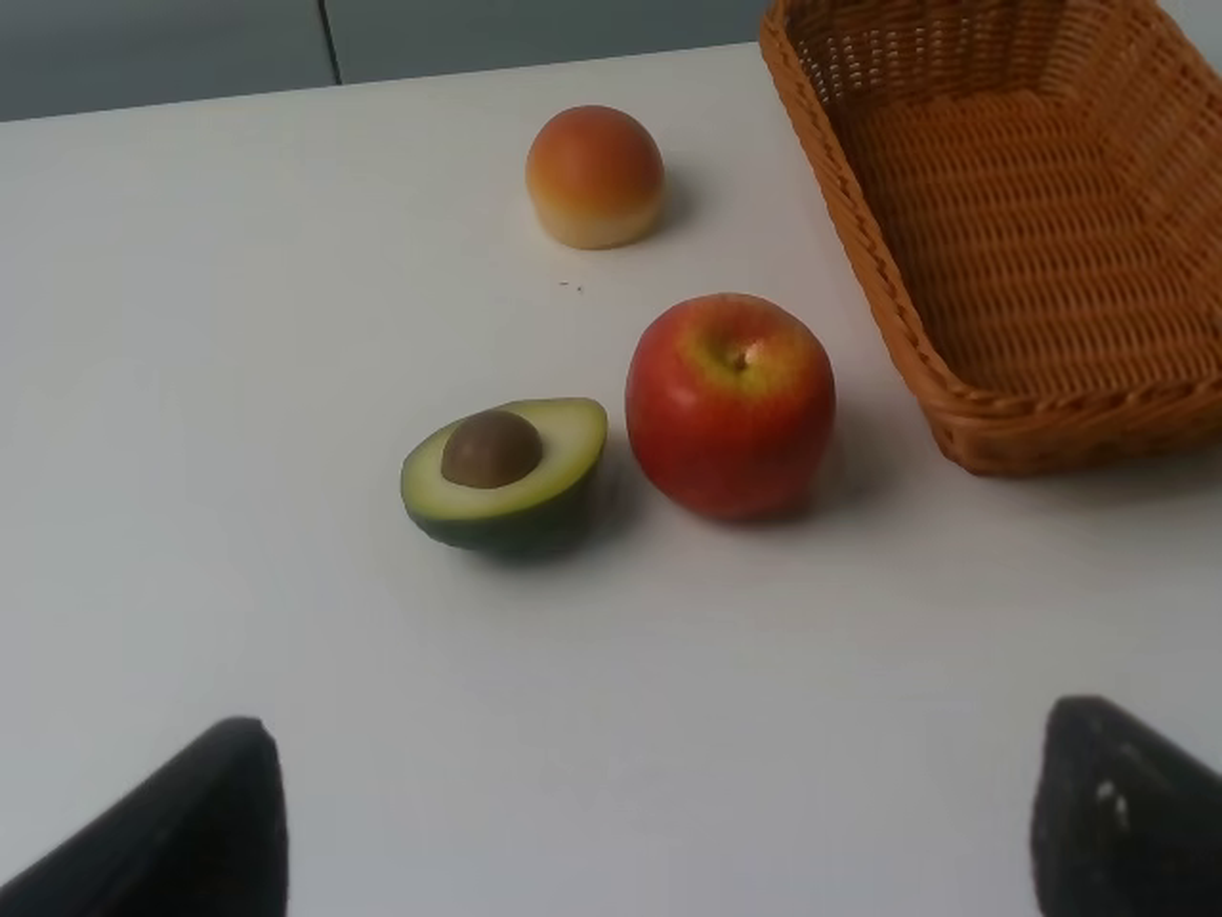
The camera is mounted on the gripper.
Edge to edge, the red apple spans three inches.
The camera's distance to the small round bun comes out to twenty-one inches.
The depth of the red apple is seventeen inches.
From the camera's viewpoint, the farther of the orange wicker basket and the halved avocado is the orange wicker basket.
